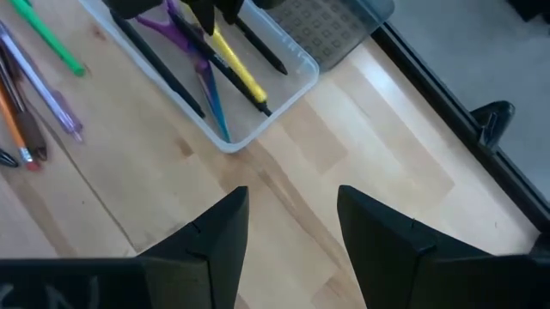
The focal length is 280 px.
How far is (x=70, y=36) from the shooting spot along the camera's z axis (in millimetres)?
261

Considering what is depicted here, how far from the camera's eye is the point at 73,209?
0.738 ft

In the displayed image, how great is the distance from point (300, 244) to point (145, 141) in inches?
6.79

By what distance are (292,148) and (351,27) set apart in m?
0.175

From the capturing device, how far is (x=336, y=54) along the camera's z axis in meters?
0.326

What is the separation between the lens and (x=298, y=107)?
0.302 metres

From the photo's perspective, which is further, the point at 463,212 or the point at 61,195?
the point at 463,212

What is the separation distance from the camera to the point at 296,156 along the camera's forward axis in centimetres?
28.7

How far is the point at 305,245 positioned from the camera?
267 millimetres

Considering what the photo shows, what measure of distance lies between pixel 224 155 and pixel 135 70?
4.68 inches

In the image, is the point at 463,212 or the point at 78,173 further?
the point at 463,212

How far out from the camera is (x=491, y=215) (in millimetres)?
341

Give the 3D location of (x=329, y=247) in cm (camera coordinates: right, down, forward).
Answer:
(5.4, 9.1, 27.3)

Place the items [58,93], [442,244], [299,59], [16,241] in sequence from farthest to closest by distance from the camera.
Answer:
1. [299,59]
2. [58,93]
3. [16,241]
4. [442,244]

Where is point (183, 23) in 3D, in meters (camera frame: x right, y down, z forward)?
(-0.092, -0.132, 0.281)

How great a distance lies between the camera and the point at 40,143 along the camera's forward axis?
0.752 ft

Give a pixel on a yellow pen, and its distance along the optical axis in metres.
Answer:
[234,66], 0.282 metres

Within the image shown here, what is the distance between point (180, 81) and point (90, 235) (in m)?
0.157

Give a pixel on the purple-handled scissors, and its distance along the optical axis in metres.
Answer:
(191,50), 0.283 metres
